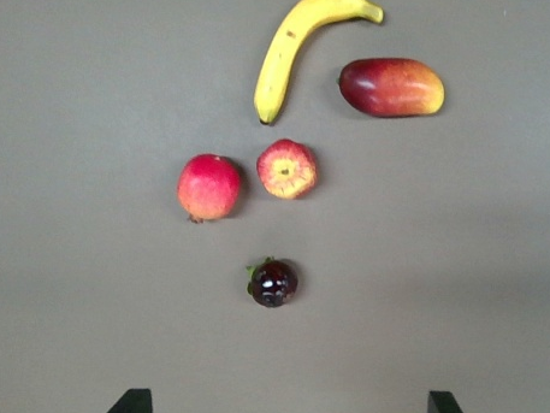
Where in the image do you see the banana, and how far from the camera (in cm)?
(285, 47), 55.3 cm

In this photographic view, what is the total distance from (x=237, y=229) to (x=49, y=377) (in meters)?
0.365

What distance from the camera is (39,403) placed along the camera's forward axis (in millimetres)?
707

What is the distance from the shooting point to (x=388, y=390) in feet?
1.999

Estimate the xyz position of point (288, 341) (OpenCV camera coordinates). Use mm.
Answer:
(19, 184, 629)

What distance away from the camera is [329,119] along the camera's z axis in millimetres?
591

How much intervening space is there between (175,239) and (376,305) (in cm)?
28.4

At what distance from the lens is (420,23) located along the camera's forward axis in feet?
1.835

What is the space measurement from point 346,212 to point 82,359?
0.437 metres

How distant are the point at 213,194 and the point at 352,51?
9.56 inches

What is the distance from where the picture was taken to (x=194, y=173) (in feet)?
1.842

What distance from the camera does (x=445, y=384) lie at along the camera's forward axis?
594 millimetres

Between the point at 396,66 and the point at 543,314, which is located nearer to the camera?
the point at 396,66

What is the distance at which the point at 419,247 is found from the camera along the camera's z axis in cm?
58.4

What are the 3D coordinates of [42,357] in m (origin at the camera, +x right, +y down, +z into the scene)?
(-0.338, 0.221, 0.698)

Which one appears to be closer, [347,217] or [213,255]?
[347,217]

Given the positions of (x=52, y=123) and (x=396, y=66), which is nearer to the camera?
(x=396, y=66)

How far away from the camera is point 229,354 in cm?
64.6
